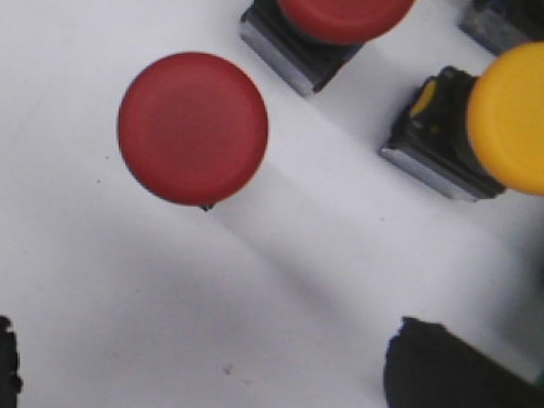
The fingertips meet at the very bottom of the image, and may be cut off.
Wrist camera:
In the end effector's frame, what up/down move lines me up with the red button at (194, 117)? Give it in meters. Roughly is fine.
Up: 0.04 meters.
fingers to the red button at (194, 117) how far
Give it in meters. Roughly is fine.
0.07 meters.
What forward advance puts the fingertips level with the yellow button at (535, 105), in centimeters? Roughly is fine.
6 centimeters.
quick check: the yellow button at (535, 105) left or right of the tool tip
Right.
